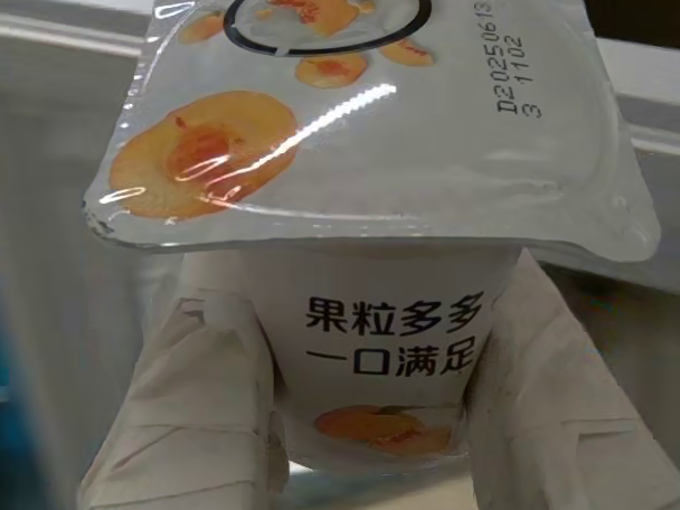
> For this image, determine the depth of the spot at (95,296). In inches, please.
12.0
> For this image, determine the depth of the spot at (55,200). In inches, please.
10.8
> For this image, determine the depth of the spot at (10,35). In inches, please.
9.0
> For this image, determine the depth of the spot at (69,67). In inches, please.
9.3
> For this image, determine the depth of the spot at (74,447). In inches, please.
14.2
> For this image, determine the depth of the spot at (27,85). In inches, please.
9.6
